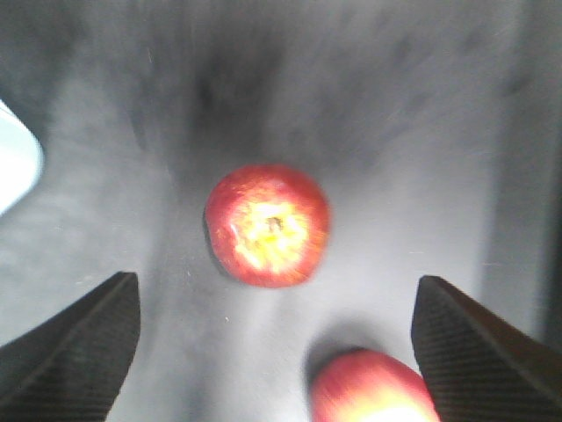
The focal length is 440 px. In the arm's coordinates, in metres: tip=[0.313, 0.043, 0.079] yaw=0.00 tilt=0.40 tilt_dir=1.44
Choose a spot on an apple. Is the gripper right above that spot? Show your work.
Apple: at (268, 225)
Where the gripper would land: (268, 260)
Error right in the image ~ 0.000 m
Error up in the image ~ 0.018 m
Image right, in the arm's axes = (cos(yaw), sin(yaw)) = (cos(0.00), sin(0.00)) = (1.000, 0.000)
Image up, in the arm's axes = (-sin(yaw), cos(yaw)) = (0.000, 1.000)
Move = error right * image right + error up * image up = 0.000 * (1.000, 0.000) + 0.018 * (0.000, 1.000) = (0.000, 0.018) m
Target = tip + move = (0.313, 0.043) + (0.000, 0.018) = (0.313, 0.061) m
Distance to move = sqrt(0.000**2 + 0.018**2) = 0.018 m
Lined up (within 0.02 m)? 0.018 < 0.02, so yes
